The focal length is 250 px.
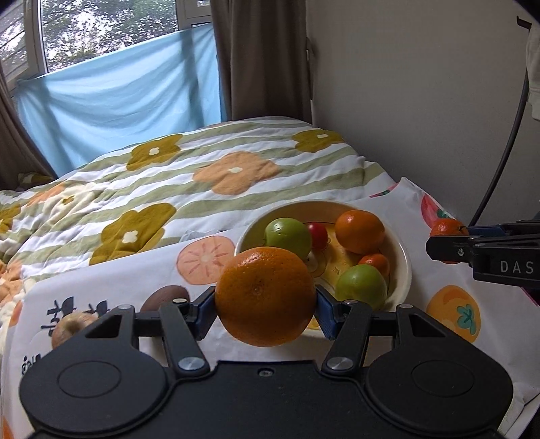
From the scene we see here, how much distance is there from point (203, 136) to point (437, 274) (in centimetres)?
108.7

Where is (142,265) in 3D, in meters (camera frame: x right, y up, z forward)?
(-0.173, -0.045, 0.322)

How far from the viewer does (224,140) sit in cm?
104.7

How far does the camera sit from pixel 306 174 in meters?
0.82

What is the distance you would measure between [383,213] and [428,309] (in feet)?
0.59

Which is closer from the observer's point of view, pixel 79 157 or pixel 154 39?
pixel 154 39

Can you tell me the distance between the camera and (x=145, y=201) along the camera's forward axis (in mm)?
762

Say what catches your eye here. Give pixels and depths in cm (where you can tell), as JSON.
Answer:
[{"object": "cherry tomato", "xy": [318, 235], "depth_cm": 30.7}, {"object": "flowered quilt", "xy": [203, 176], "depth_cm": 84.9}, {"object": "cream bowl", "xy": [403, 267], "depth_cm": 25.5}, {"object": "small tangerine", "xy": [376, 262]}, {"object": "pale brownish fruit", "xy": [71, 329]}, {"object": "brown kiwi", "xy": [165, 297]}]

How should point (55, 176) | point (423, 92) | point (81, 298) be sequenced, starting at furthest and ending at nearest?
point (55, 176), point (423, 92), point (81, 298)

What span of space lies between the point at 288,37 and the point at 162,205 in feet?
3.88

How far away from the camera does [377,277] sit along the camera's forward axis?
221mm

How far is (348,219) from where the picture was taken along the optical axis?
0.29 meters

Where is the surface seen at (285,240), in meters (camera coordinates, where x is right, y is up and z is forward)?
(0.021, -0.008, 0.277)

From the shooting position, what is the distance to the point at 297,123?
1210 millimetres

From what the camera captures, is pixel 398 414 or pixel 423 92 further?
pixel 423 92

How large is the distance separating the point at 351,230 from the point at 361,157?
66.1 centimetres

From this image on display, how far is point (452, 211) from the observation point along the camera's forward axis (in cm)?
71.7

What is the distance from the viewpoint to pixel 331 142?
0.95 m
